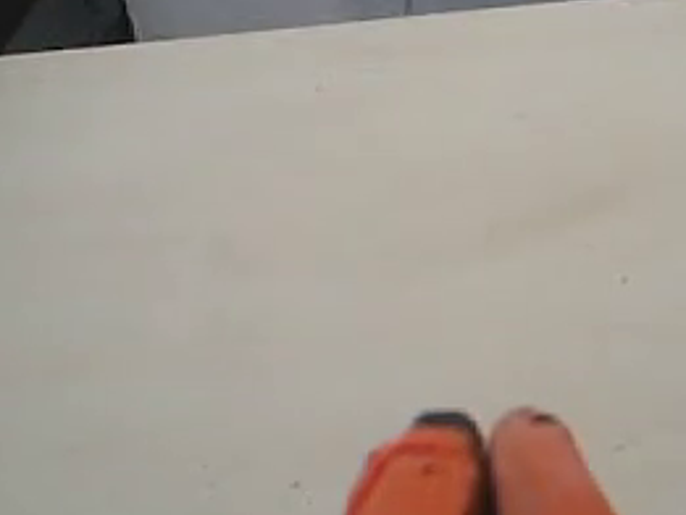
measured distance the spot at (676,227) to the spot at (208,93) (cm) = 27.9
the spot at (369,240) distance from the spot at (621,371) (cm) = 13.7
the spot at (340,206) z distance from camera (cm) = 56.7
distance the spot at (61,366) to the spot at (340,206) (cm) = 13.4
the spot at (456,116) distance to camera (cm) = 61.1
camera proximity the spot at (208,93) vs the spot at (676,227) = spot at (676,227)
